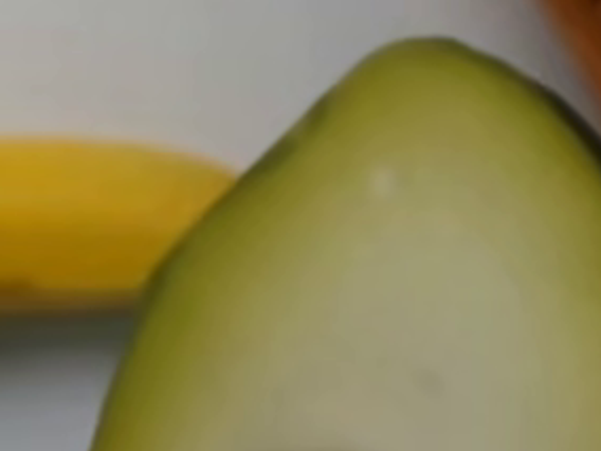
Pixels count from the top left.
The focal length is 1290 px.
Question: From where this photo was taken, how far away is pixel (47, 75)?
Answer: about 27.3 centimeters

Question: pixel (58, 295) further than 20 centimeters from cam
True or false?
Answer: true

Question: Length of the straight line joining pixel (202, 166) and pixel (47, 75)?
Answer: about 4.1 centimeters

